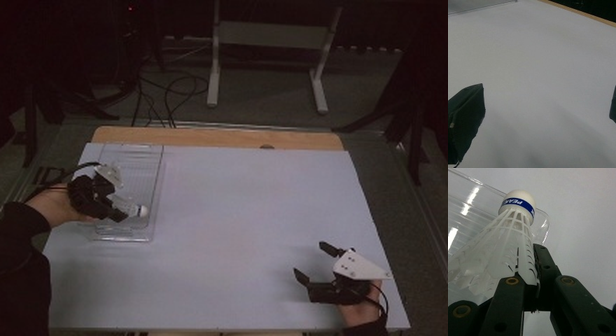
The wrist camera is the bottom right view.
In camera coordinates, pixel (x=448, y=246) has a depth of 190 mm.
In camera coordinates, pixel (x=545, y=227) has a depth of 220 mm.
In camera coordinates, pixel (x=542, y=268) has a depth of 86 mm.
